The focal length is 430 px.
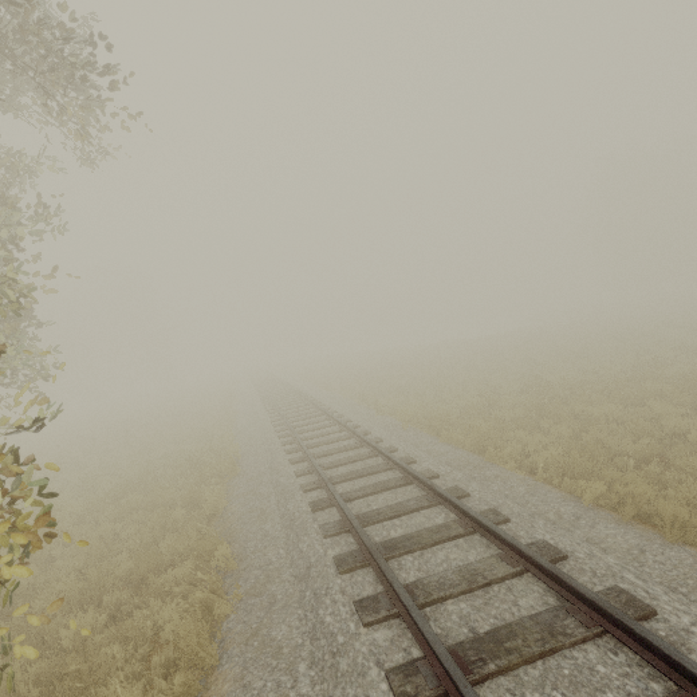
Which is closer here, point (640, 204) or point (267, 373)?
point (267, 373)

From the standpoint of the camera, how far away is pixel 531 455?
9814 mm

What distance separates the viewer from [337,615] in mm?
4846

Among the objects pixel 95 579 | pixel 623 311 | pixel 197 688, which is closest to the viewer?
pixel 197 688

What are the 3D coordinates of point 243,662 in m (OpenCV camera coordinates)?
(-1.13, 3.34, 4.59)

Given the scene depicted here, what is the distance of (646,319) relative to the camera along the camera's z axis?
94.1 ft

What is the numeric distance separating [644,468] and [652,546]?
3043 millimetres

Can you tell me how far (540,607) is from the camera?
445 centimetres

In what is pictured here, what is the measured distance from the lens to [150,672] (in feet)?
17.2

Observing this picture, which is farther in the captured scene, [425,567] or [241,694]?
[425,567]

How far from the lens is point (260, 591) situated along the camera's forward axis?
5807 mm

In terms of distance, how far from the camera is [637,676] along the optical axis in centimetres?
353

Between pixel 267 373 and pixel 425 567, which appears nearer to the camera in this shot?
pixel 425 567

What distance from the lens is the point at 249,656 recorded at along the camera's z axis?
4.64 metres

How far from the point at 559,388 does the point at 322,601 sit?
41.0 feet

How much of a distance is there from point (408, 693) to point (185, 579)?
450cm

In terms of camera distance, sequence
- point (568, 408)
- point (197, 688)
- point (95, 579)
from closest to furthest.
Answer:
point (197, 688) → point (95, 579) → point (568, 408)

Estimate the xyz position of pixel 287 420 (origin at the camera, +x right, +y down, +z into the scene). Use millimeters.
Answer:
(-2290, 2628, 15738)

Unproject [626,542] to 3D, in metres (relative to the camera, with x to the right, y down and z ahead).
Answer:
(3.41, 2.39, 5.55)

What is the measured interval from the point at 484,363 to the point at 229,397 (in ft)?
52.1

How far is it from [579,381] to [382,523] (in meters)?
11.7
